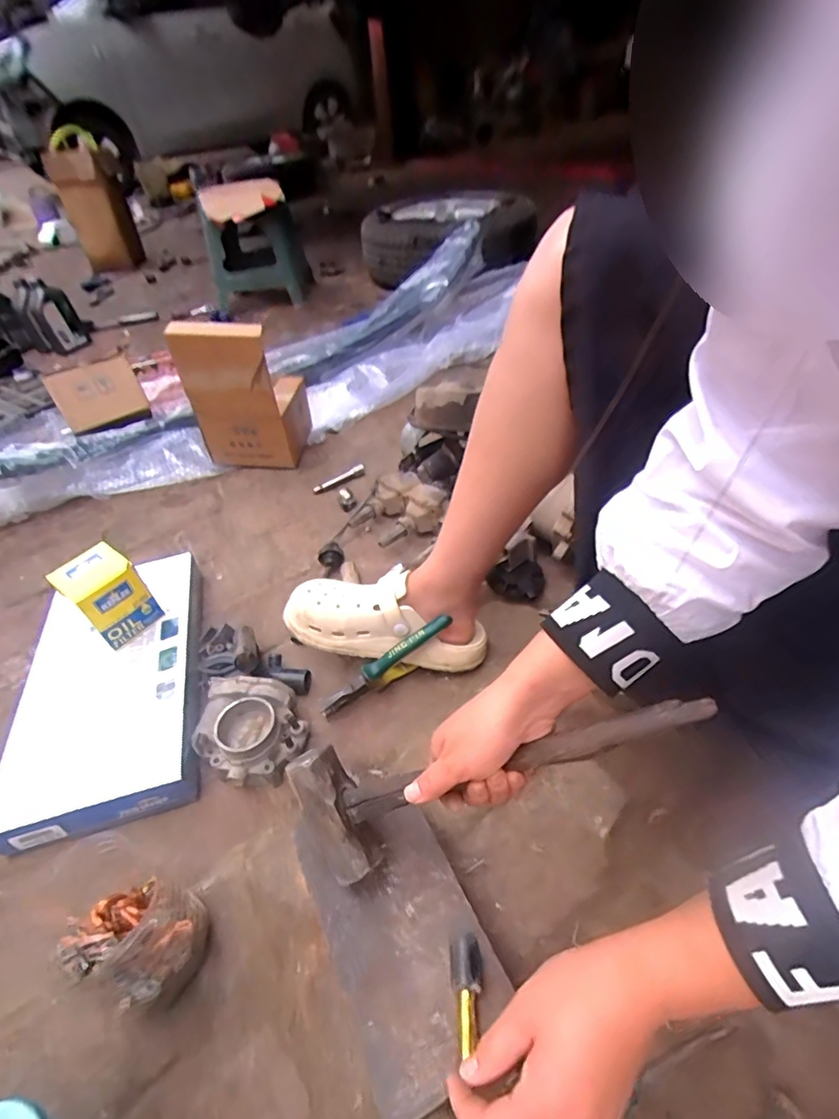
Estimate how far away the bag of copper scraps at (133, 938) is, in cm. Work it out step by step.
Opposite edges: (191, 891), (121, 1007)
Physical size across the view ≈ 11.5 cm
Size in pixels = √((191 - 121)² + (1007 - 891)²) = 135 px
Focal length ≈ 540 px
Depth = focal length × physical size / size in pixels = 540 × 11.5 / 135 = 46.0 cm
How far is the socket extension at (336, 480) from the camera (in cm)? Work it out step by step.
Opposite edges: (313, 493), (364, 468)
Physical size across the view ≈ 11.0 cm
Size in pixels = √((364 - 313)² + (493 - 468)²) = 57 px
Depth = focal length × physical size / size in pixels = 540 × 11.0 / 57 = 104.2 cm
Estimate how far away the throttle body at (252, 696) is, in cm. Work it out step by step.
Opposite edges: (247, 626), (247, 784)
Physical size across the view ≈ 18.9 cm
Size in pixels = 784 - 626 = 158 px
Depth = focal length × physical size / size in pixels = 540 × 18.9 / 158 = 64.6 cm
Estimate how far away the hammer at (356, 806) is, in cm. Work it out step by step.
Opposite edges: (331, 874), (709, 700)
Physical size across the view ≈ 31.9 cm
Size in pixels = √((709 - 331)² + (874 - 700)²) = 416 px
Depth = focal length × physical size / size in pixels = 540 × 31.9 / 416 = 41.4 cm
